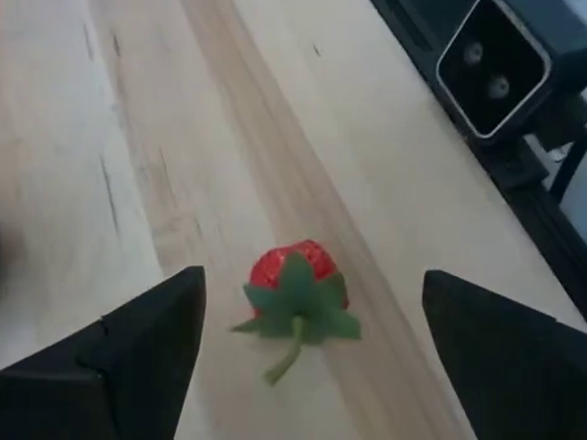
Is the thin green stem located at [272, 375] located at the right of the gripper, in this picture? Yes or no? No
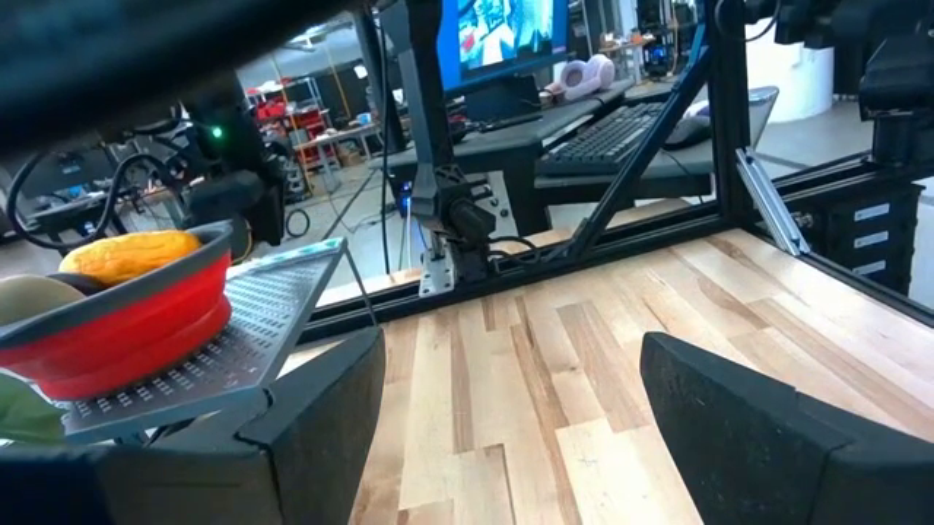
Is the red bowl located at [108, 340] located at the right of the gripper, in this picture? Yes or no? No
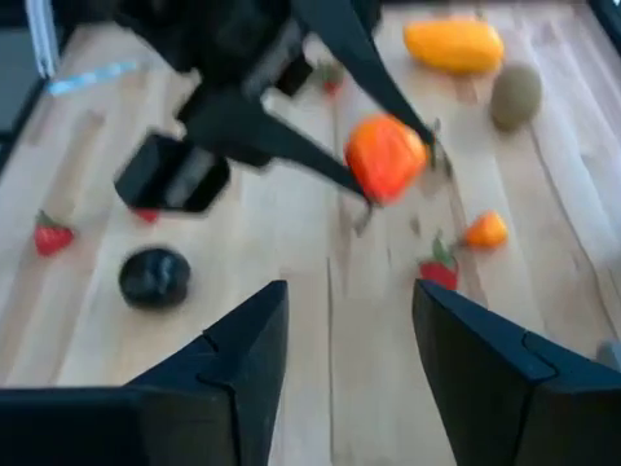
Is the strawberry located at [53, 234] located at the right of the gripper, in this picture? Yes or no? No
